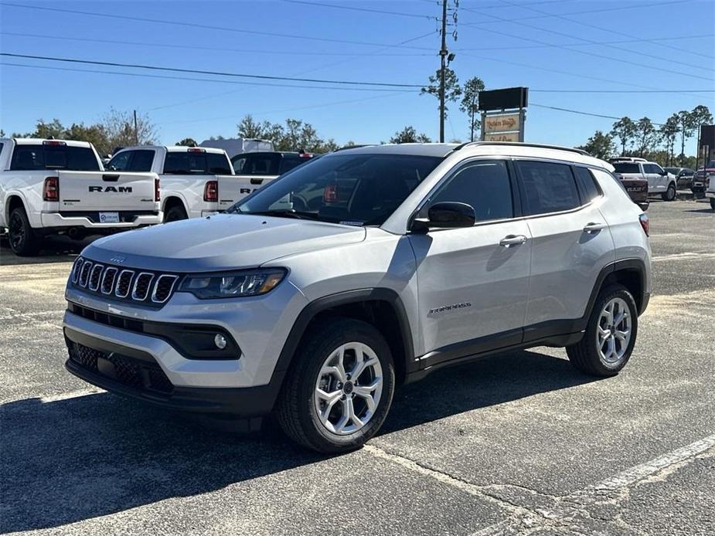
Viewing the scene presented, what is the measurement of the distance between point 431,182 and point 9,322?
508 centimetres

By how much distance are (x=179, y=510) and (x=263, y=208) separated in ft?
7.83

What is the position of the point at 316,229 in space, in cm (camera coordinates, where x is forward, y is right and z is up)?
(462, -24, 23)

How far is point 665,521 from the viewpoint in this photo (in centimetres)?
367

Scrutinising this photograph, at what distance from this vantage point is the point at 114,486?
3.93 metres

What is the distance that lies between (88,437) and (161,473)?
773 mm

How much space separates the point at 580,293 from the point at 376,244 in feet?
6.80

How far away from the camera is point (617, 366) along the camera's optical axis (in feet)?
20.8

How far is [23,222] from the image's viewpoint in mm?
13180

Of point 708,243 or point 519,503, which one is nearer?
point 519,503

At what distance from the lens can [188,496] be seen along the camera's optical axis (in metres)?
3.84

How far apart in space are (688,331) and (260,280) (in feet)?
19.1

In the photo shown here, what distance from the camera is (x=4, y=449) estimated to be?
14.5 ft

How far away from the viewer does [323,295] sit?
4.20 meters

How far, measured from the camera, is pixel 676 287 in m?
11.3

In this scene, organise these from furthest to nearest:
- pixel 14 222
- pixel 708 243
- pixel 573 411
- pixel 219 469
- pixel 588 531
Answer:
pixel 708 243
pixel 14 222
pixel 573 411
pixel 219 469
pixel 588 531

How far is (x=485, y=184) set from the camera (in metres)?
5.38

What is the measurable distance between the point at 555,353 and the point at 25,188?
9583mm

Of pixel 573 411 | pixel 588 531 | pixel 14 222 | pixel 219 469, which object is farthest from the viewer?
pixel 14 222

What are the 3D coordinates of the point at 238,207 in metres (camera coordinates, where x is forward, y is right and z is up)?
(5.71, -0.88, 0.45)

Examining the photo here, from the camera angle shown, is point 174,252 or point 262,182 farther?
point 262,182

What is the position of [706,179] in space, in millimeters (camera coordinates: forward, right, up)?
(36344, 16414, 4158)

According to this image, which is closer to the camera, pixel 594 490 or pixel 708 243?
pixel 594 490
